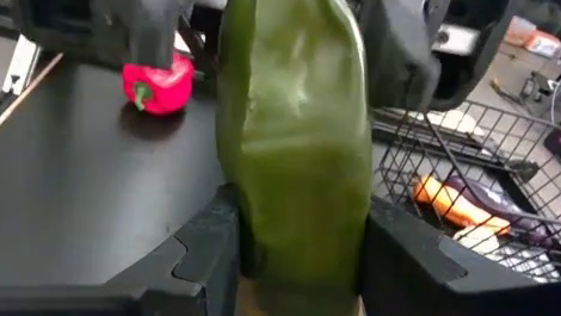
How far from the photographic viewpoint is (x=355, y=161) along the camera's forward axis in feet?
0.286

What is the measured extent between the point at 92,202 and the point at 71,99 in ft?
0.544

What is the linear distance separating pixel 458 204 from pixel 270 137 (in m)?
0.474

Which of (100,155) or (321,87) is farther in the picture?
(100,155)

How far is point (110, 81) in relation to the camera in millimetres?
509

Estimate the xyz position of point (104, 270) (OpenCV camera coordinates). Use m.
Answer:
(-0.146, 0.093, 0.322)

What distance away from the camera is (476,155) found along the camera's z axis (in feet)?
2.223

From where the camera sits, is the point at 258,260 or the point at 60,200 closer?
the point at 258,260

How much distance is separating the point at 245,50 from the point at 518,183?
0.689 meters

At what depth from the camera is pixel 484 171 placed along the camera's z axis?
26.47 inches

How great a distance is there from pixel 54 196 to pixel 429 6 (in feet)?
1.159

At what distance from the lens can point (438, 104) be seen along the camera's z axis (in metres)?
0.176

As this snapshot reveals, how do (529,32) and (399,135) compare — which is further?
(529,32)

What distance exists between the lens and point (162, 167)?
42.8 centimetres

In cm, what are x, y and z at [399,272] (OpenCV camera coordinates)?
(2.2, 2.2, 7.5)

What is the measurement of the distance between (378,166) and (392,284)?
50.8 cm

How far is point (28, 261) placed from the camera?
0.305 m

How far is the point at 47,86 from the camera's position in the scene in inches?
18.14

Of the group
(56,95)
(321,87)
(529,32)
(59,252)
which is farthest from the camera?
(529,32)

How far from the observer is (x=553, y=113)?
336.2 centimetres

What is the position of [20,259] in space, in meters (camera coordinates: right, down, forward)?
(-0.206, 0.081, 0.303)

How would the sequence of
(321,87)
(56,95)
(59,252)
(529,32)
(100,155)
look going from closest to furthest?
1. (321,87)
2. (59,252)
3. (100,155)
4. (56,95)
5. (529,32)

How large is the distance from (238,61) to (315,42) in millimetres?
19
